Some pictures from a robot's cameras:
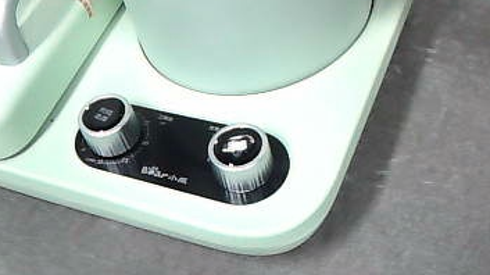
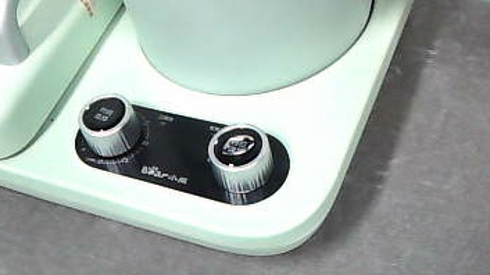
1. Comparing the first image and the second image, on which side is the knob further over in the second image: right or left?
right
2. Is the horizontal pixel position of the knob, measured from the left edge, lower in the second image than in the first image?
no
